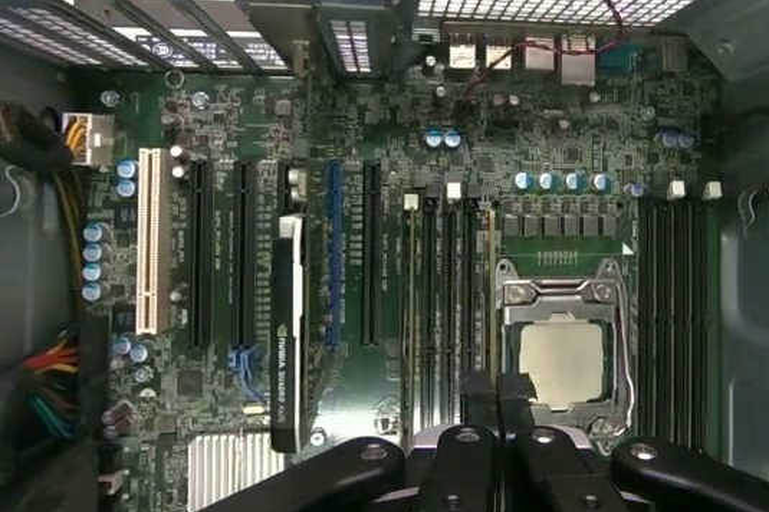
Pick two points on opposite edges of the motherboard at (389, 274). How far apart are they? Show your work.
Actual size ≈ 27.3 cm
Edges: (85, 298), (641, 255)
Apparent size = √((641 − 85)² + (298 − 255)²) = 558 px
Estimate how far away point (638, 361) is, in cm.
29.9
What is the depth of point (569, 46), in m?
0.270
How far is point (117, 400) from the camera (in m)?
0.268
